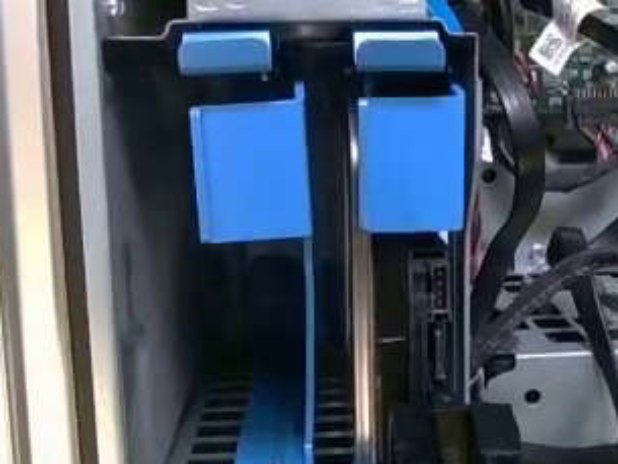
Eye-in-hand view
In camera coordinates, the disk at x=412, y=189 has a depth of 6.0 inches.
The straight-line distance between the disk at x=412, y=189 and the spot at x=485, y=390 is 3.6 inches.
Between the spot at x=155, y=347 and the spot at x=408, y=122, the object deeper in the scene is the spot at x=155, y=347.
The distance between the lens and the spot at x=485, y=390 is 8.7 inches.
